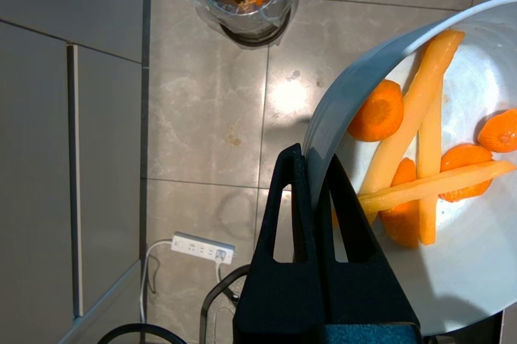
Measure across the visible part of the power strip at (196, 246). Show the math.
Real span: about 21.5 cm
Edge pixels: (171, 240), (233, 255)
Apparent span = sqrt((233 - 171)^2 + (255 - 240)^2) = 64 px
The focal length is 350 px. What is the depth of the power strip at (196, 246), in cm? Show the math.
Depth = focal length * real span / apparent span = 350 * 21.5 / 64 = 117.6 cm
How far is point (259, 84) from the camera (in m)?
1.088
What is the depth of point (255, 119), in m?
1.108
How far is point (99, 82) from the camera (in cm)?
77.1
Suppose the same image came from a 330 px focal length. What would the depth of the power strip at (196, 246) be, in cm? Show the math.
Depth = focal length * real span / apparent span = 330 * 21.5 / 64 = 110.9 cm
